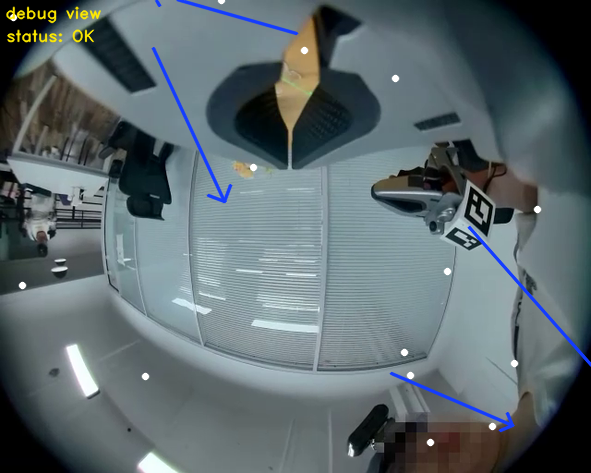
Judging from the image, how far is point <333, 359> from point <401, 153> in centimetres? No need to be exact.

167

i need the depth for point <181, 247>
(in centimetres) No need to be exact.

107

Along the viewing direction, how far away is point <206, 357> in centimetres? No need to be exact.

108

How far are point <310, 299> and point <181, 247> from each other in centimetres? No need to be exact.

119

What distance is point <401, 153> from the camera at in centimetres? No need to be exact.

77

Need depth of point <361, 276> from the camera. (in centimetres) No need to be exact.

85

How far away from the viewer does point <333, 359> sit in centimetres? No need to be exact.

89

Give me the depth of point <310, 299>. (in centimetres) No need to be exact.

90

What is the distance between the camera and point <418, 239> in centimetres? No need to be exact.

78

